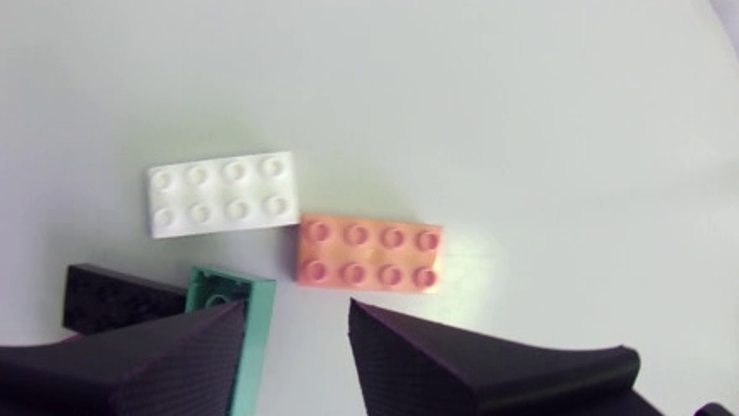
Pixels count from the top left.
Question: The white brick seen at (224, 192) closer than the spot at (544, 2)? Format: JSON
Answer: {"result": true}

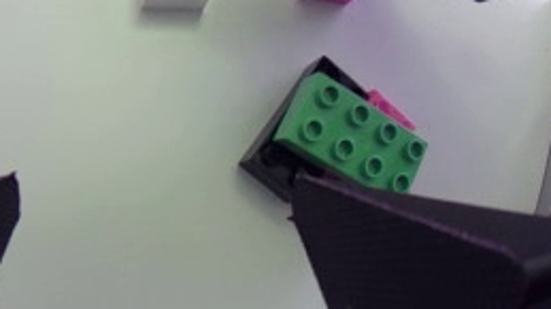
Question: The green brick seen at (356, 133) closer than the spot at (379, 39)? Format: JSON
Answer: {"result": true}

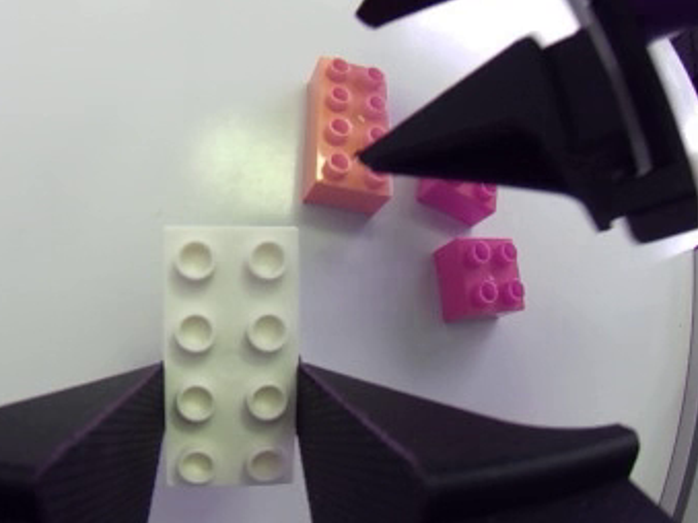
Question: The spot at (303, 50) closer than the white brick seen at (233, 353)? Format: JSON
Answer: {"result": false}

